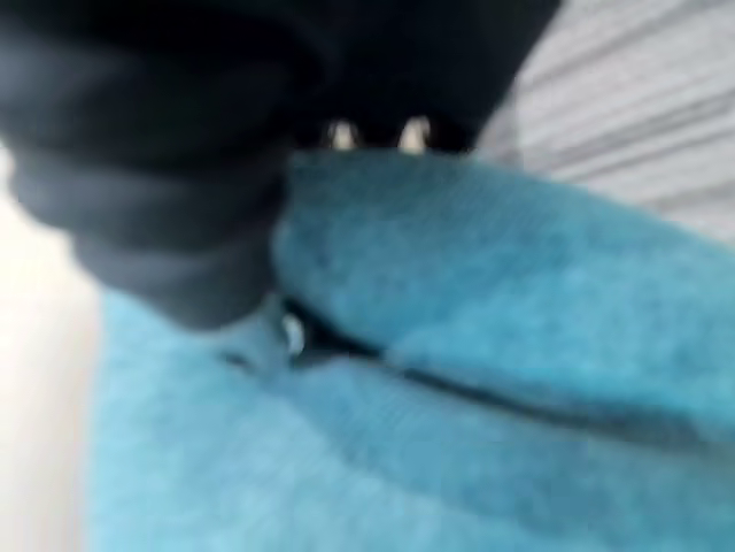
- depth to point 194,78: 2.1 inches
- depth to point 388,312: 3.3 inches
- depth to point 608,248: 3.1 inches
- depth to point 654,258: 3.1 inches
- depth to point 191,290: 3.4 inches
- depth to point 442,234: 3.4 inches
